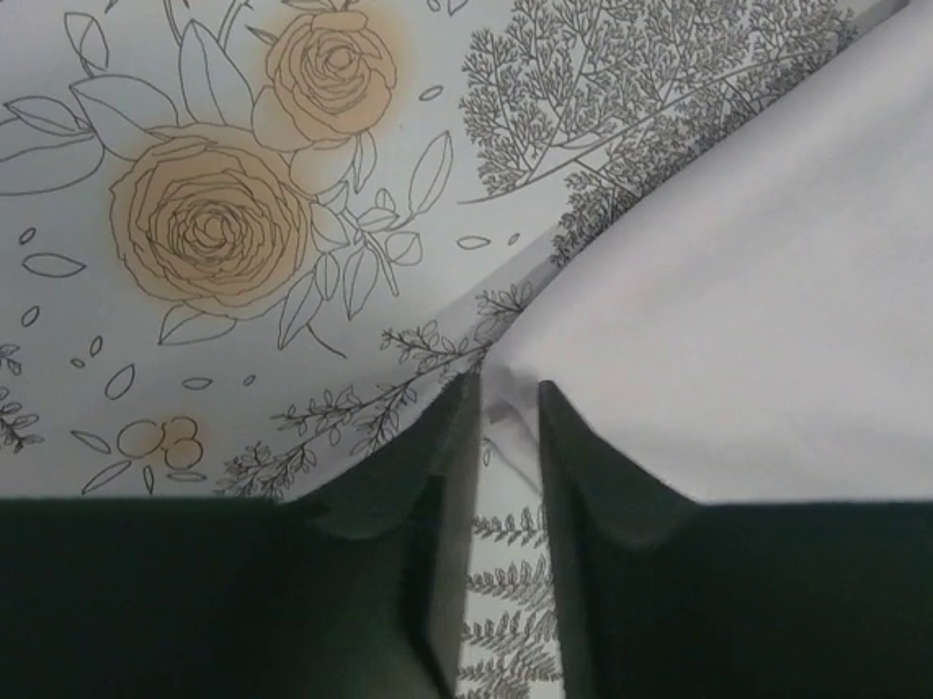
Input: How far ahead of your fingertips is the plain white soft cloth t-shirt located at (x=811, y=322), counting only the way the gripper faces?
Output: 0.042m.
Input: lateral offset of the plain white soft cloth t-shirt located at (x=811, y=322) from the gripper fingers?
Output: Maybe 0.094m to the right.
